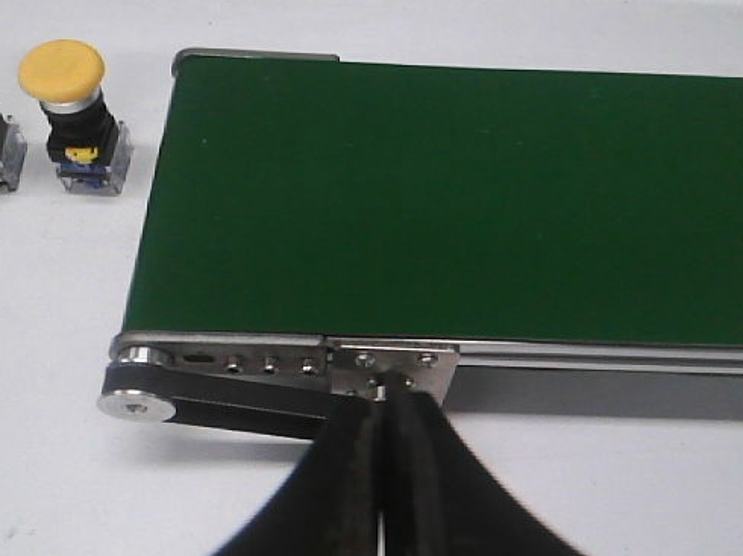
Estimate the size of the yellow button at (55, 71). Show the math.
Real span ≈ 3.6 cm
Edge pixels: (20, 71), (103, 71)
Apparent span = 103 − 20 = 83 px
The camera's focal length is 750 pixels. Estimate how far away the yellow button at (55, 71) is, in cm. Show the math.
Depth = focal length × real span / apparent span = 750 × 3.6 / 83 = 32.5 cm
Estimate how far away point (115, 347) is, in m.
0.28
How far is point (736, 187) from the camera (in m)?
0.34
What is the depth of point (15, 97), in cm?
43.3
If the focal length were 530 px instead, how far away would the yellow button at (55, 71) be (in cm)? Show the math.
Depth = focal length × real span / apparent span = 530 × 3.6 / 83 = 23.0 cm
